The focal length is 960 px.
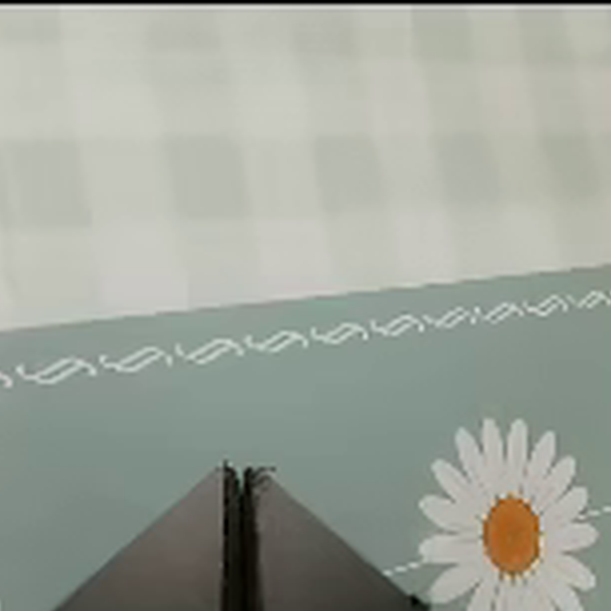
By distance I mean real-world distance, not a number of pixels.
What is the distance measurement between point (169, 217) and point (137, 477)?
11.3cm

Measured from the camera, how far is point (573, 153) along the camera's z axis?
1.849ft

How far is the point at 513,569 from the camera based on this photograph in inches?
19.02

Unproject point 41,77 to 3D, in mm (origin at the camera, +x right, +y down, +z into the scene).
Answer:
(-109, -95, 398)

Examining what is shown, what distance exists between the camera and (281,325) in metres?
0.439

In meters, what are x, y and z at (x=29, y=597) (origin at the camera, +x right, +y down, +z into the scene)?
(-0.105, 0.111, 0.356)

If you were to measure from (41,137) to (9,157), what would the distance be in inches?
0.66

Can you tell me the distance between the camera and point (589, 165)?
0.569 meters

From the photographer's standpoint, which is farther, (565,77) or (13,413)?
(565,77)

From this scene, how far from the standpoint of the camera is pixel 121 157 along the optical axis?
411 millimetres

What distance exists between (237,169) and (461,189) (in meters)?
0.133

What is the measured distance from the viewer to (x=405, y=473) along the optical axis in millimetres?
460

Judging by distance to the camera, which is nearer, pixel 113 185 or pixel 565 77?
pixel 113 185

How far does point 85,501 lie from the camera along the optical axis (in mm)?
375

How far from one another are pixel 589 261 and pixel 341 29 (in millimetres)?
193

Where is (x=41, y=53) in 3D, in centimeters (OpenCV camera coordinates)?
(-11.0, -10.5, 40.0)

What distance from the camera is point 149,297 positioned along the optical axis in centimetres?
40.7

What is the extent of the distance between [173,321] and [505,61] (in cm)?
25.8

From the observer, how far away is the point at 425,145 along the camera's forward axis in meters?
0.504

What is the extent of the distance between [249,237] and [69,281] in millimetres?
89
